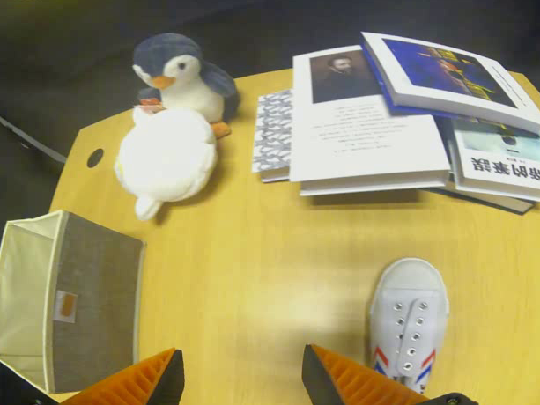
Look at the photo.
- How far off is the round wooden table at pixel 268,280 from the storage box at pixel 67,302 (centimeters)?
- 26.2 cm.
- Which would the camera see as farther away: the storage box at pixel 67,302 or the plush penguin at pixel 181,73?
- The plush penguin.
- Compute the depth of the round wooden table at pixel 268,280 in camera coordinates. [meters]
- 0.361 m.
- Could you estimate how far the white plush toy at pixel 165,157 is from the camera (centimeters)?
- 37.7 cm.
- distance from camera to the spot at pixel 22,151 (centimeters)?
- 76.6 cm.
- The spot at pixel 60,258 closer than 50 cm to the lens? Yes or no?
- Yes.
